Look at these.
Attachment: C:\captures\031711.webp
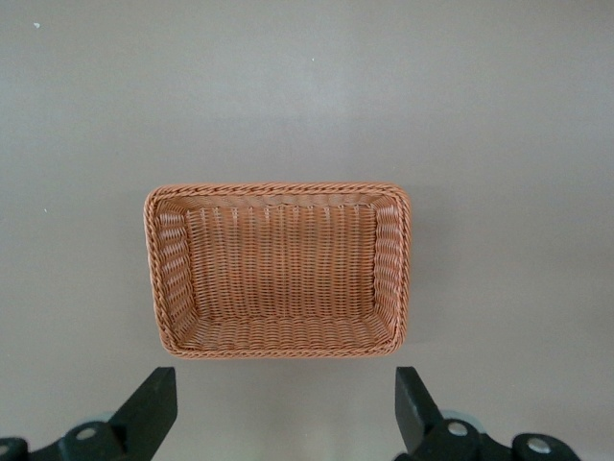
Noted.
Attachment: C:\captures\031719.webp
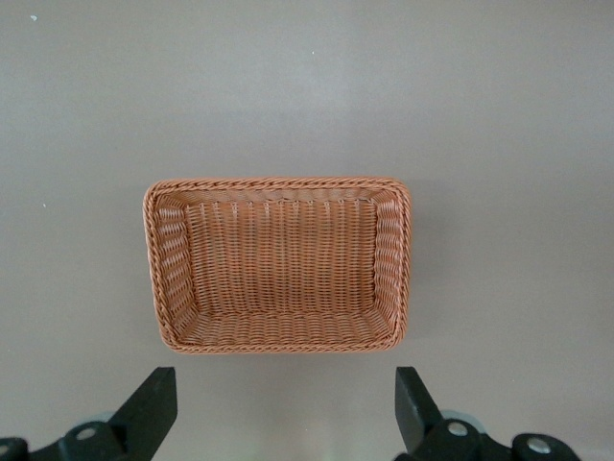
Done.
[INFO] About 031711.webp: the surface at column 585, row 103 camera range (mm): 508
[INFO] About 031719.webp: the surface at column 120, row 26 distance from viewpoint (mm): 476
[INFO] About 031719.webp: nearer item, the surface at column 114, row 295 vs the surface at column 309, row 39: surface at column 309, row 39
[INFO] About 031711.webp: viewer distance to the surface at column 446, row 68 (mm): 496
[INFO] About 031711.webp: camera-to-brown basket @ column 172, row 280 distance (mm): 516
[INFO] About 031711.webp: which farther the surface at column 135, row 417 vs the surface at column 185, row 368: surface at column 185, row 368
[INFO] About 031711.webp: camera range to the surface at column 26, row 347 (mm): 576
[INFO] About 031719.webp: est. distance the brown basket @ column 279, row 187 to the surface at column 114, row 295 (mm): 312
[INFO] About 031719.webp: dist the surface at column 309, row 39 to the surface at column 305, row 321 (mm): 390
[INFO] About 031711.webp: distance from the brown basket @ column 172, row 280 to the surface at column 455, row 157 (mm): 432
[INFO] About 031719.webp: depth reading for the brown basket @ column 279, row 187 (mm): 469
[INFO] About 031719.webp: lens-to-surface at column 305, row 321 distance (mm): 555
